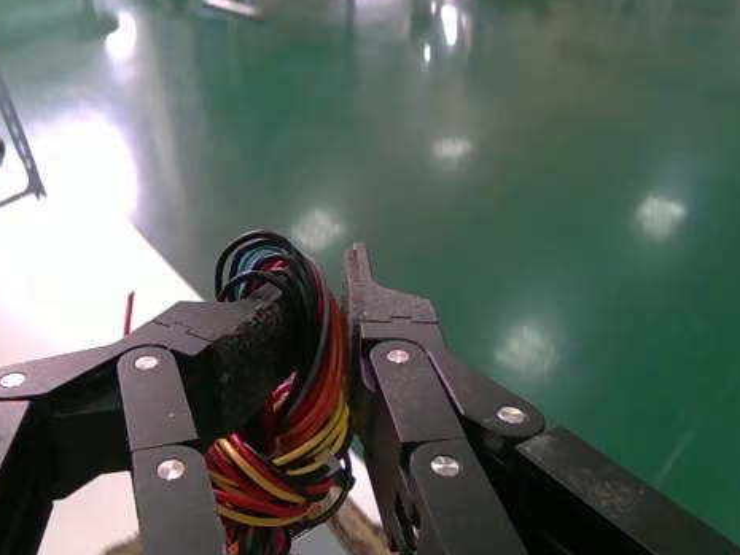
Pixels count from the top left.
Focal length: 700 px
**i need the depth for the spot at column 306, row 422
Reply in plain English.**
15.2 cm, roughly.

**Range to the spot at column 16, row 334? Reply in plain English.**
I'd estimate 75.9 cm.

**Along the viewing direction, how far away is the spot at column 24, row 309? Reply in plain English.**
It's 79.1 cm away.

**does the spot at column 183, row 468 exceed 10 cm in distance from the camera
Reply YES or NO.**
NO.

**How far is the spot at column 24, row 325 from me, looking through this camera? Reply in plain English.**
It's 77.1 cm away.

